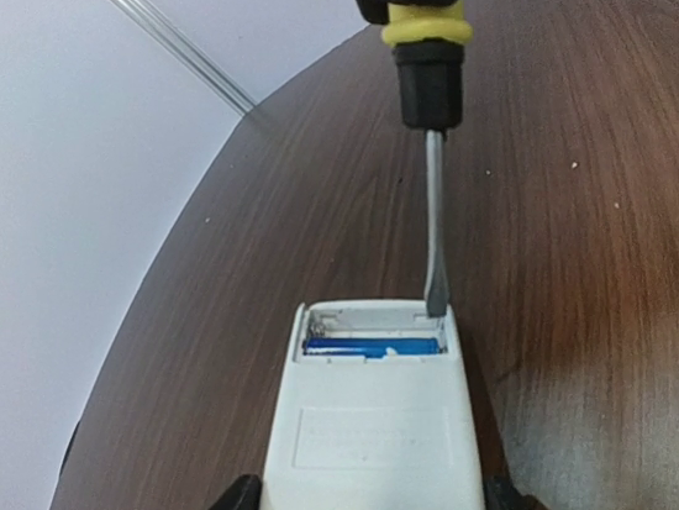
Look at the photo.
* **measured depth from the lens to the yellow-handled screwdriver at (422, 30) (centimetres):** 7
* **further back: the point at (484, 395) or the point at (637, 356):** point at (484, 395)
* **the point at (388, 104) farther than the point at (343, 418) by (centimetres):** 21
